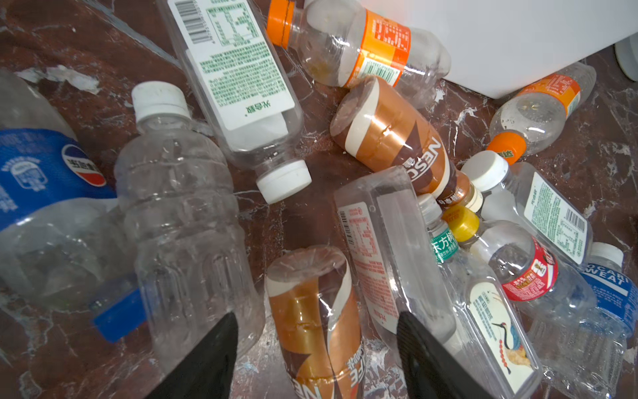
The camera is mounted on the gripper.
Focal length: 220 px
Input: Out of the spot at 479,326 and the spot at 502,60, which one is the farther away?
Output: The spot at 502,60.
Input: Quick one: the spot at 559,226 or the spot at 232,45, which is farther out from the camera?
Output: The spot at 559,226.
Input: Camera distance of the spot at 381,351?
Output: 20.7 cm.
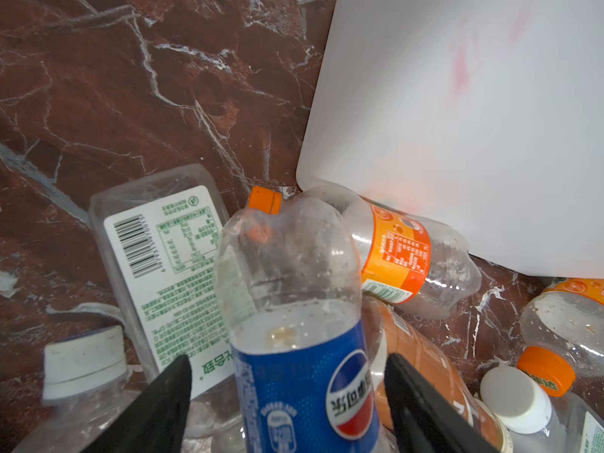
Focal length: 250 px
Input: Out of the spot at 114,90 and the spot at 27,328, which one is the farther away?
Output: The spot at 114,90.
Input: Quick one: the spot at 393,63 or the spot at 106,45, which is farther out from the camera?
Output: The spot at 106,45.
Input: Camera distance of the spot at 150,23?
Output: 18.3 cm.
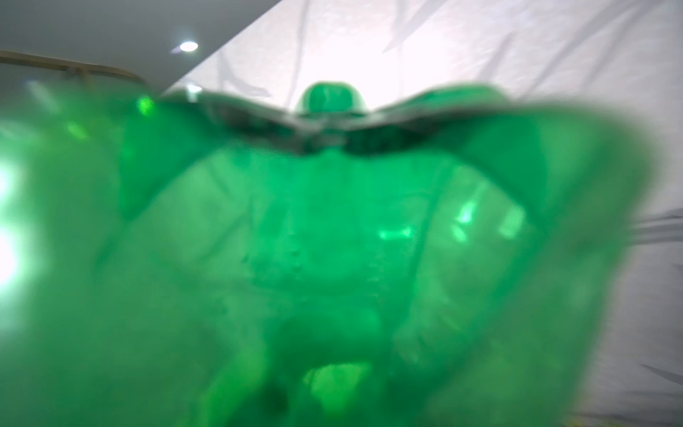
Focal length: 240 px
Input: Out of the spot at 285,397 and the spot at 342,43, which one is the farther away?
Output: The spot at 342,43.
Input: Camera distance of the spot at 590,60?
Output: 35.1 cm.
